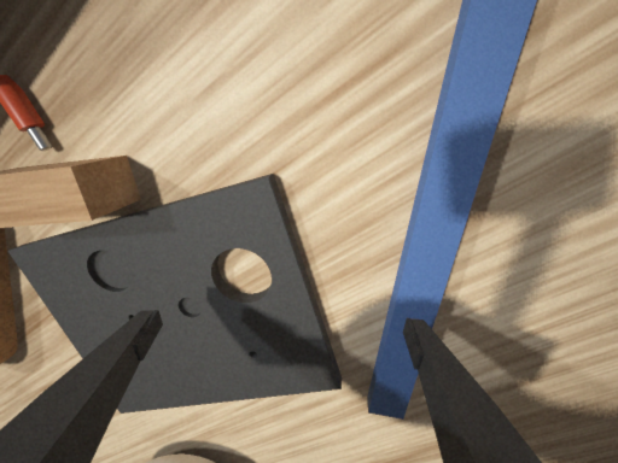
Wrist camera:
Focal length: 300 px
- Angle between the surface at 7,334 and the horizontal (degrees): 90
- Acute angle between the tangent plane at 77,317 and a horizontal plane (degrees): 0
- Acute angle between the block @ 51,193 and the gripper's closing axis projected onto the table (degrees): 9
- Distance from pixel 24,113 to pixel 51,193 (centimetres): 5
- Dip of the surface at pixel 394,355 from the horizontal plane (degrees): 0
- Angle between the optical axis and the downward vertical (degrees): 23
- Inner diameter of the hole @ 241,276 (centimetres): 3
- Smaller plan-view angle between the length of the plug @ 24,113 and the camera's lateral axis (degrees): 69
